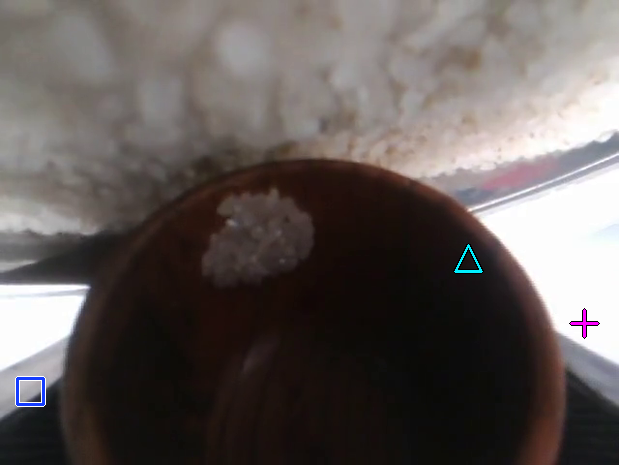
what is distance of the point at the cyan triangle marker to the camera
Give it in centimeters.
8.5cm
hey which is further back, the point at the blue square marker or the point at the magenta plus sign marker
the point at the magenta plus sign marker
